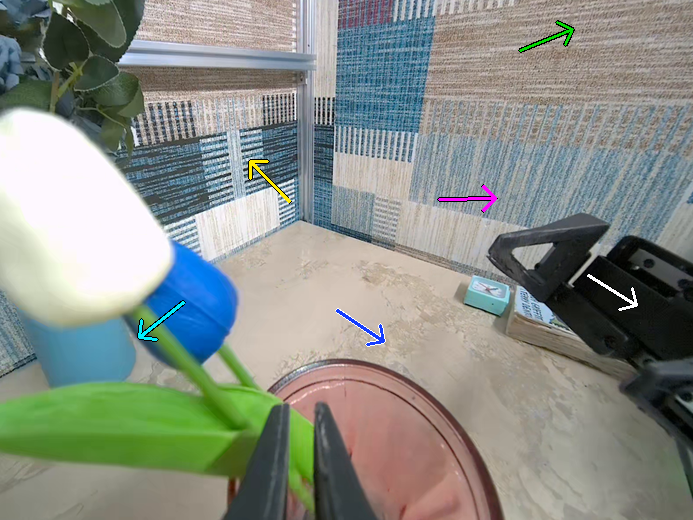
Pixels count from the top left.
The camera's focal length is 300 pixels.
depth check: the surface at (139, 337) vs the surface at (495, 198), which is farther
The surface at (495, 198).
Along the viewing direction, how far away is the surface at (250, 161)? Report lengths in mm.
674 millimeters.
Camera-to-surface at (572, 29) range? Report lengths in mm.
495 millimeters.
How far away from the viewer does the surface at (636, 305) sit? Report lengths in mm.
231 millimeters.
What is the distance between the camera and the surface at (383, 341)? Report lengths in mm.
483 millimeters.
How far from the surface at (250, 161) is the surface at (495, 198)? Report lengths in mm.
533 millimeters.
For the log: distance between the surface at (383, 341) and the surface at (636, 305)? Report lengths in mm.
300 millimeters.
